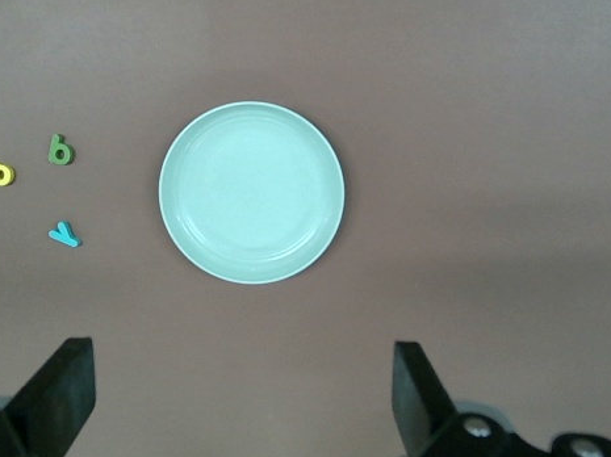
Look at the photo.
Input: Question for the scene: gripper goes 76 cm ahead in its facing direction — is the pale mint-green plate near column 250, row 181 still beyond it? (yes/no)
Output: No.
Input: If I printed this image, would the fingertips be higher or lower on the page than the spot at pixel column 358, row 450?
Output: Higher.
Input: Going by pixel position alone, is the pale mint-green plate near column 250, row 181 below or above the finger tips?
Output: Above.
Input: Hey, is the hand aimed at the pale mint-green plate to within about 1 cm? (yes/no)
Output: No.
